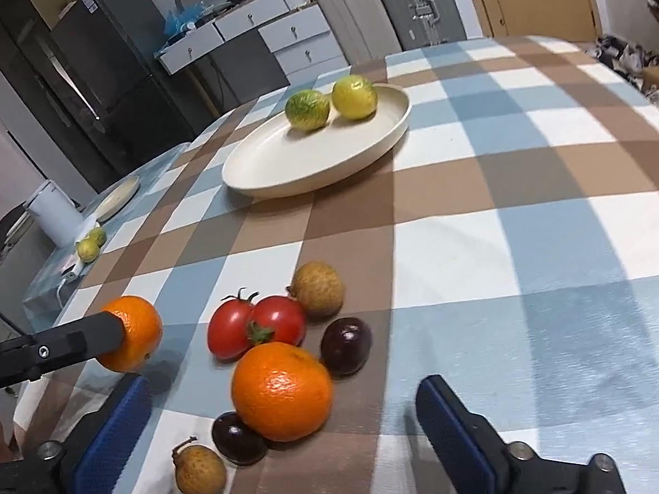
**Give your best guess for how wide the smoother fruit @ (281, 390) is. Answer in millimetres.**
40mm

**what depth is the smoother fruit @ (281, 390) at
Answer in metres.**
0.120m

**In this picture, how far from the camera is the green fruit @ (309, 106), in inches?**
12.3in

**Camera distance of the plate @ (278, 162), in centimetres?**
32.6cm

